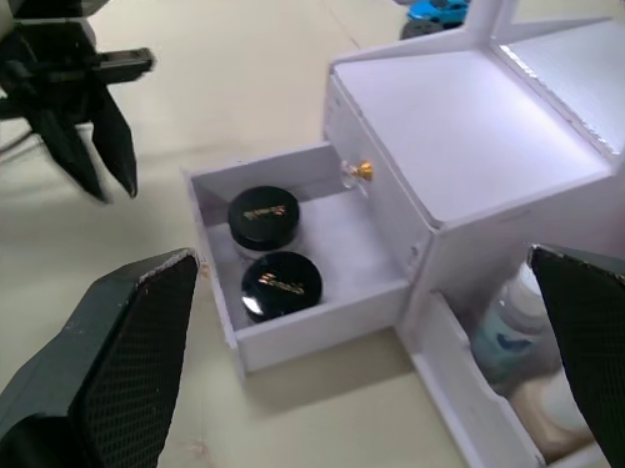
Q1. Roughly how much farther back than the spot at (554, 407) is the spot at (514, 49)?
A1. 0.131 m.

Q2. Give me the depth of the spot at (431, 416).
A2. 0.310 m.

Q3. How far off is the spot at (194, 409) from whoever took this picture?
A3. 0.302 m.

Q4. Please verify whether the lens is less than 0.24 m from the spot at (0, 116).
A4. No.

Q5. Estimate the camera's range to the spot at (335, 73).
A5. 0.333 m.

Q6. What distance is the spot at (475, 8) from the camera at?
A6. 0.345 m.

